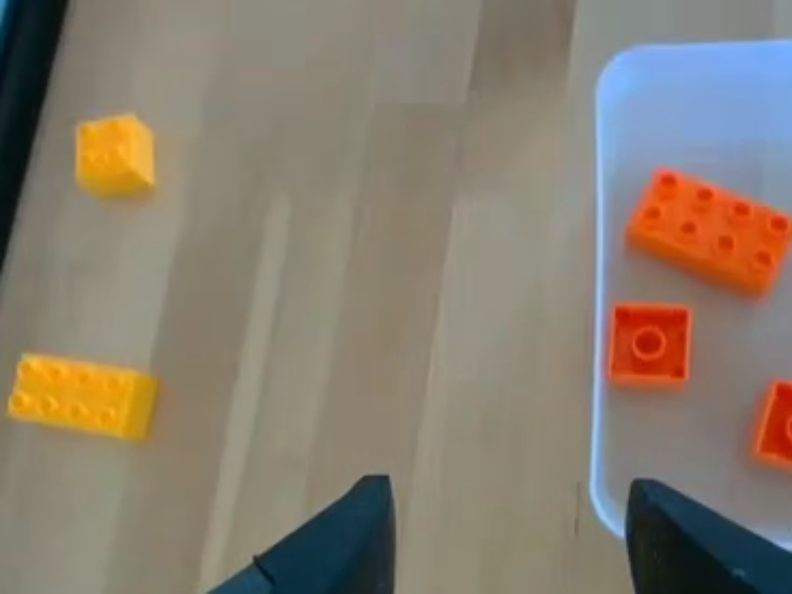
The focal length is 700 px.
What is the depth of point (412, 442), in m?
0.32
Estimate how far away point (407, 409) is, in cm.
32.3
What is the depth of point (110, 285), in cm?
36.2
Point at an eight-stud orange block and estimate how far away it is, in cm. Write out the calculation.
Location: (698, 227)
Edge pixels: (638, 204), (782, 260)
Apparent size = sqrt((782 - 638)^2 + (260 - 204)^2) = 155 px
Actual size ≈ 6.4 cm
Distance = focal length * actual size / apparent size = 700 * 6.4 / 155 = 28.9 cm
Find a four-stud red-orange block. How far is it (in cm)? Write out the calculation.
Location: (651, 326)
Edge pixels: (647, 387), (652, 305)
Apparent size = sqrt((652 - 647)^2 + (387 - 305)^2) = 82 px
Actual size ≈ 3.5 cm
Distance = focal length * actual size / apparent size = 700 * 3.5 / 82 = 29.9 cm
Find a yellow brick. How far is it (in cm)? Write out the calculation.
Location: (72, 394)
Edge pixels: (14, 383), (151, 408)
Apparent size = sqrt((151 - 14)^2 + (408 - 383)^2) = 139 px
Actual size ≈ 6.9 cm
Distance = focal length * actual size / apparent size = 700 * 6.9 / 139 = 34.7 cm
